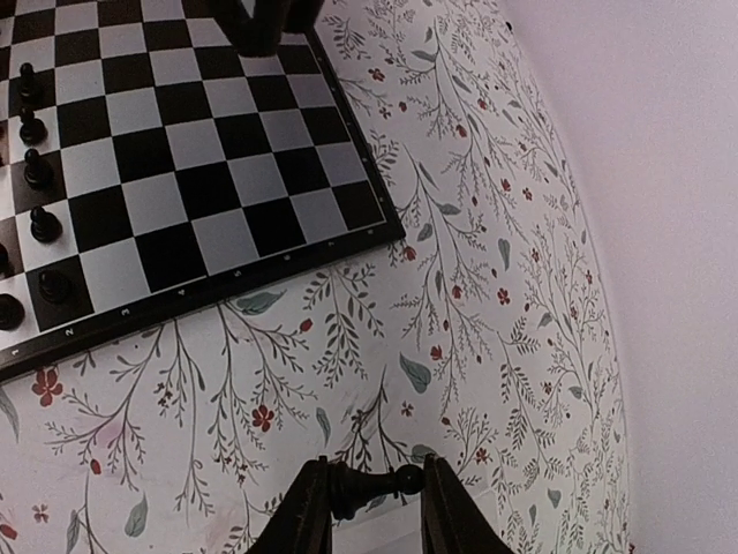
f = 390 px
distance from camera to the spot at pixel [430, 231]: 12.4 inches.
nearer of the spot at pixel [188, 388] and the spot at pixel [355, 209]: The spot at pixel [188, 388].
the spot at pixel [468, 269] camera depth: 12.9 inches.
the spot at pixel [171, 254] z-depth: 7.4 inches.
closer: the spot at pixel [641, 468] or the spot at pixel [391, 149]: The spot at pixel [391, 149].
Euclidean the spot at pixel [641, 468]–the spot at pixel [355, 209]: 21.8 inches.
